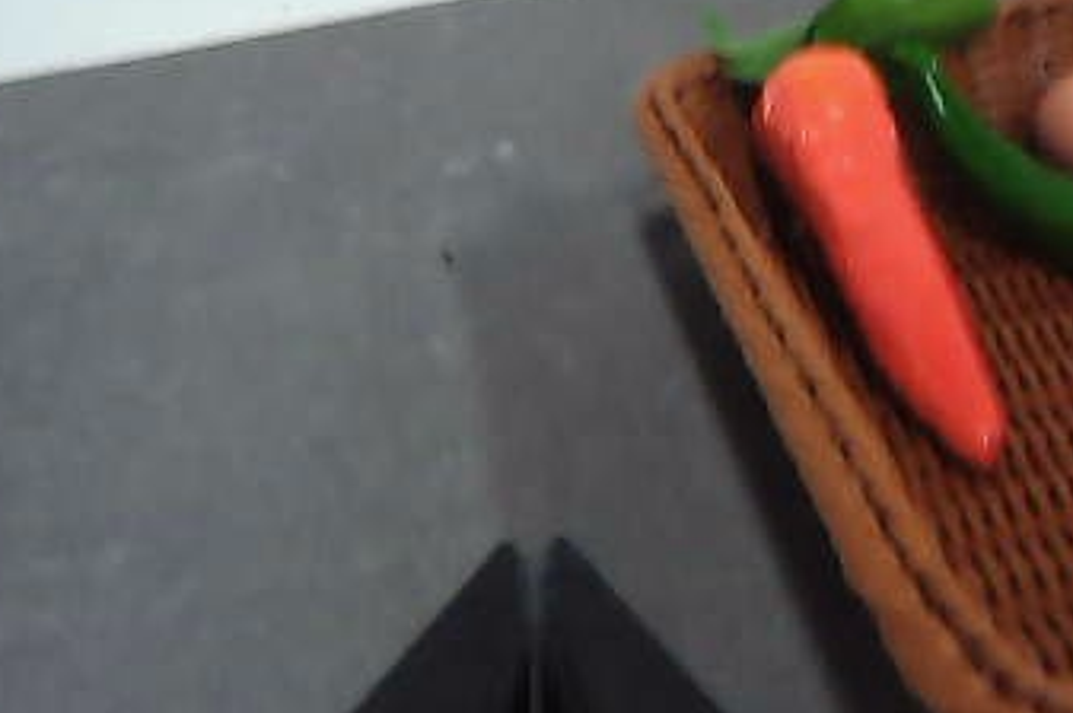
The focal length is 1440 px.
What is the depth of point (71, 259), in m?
0.543
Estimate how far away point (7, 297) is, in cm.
52.0
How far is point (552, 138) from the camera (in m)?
0.572
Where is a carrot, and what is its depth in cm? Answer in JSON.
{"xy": [819, 119], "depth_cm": 40.1}
